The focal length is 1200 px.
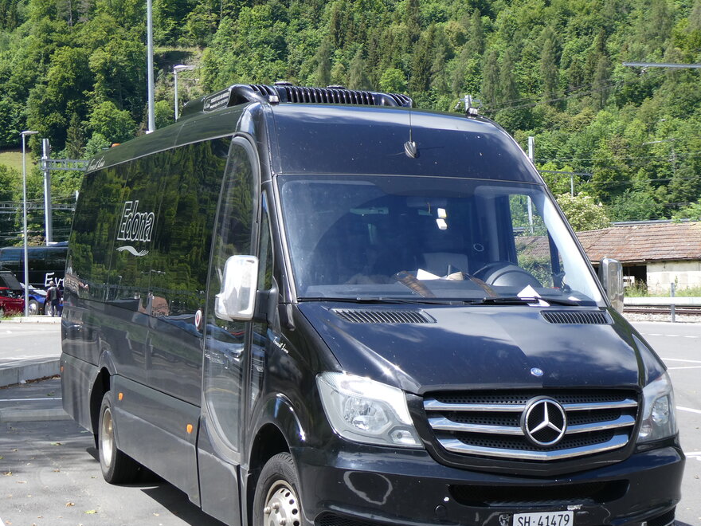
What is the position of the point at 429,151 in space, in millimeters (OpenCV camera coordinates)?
(452, -633, 6847)

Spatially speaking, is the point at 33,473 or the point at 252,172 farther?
the point at 33,473

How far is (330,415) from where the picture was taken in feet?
17.6

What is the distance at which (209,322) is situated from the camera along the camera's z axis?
6778 mm

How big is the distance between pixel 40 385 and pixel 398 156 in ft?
45.7

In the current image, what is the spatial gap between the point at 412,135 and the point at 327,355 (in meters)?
1.90

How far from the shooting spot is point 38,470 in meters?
10.0

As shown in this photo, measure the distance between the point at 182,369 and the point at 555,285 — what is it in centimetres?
232

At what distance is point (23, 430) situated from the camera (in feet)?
42.0

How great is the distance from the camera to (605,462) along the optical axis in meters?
5.44

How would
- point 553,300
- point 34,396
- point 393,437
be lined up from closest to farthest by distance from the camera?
point 393,437
point 553,300
point 34,396

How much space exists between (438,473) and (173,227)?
10.7ft

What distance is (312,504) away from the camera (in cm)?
541

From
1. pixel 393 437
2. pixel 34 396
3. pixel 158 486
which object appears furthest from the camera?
pixel 34 396

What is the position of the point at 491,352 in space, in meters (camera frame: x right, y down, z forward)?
(0.65, 0.41, 5.51)

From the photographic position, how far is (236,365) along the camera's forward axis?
6.34 m

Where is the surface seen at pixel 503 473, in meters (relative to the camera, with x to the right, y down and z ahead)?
(0.68, 0.93, 5.27)

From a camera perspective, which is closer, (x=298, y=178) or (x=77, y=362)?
(x=298, y=178)

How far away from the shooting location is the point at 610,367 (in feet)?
18.4

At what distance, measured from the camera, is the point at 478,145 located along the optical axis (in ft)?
23.1

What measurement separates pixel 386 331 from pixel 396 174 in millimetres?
1310

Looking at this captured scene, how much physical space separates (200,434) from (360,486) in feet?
5.94

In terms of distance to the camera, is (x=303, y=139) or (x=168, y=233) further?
(x=168, y=233)
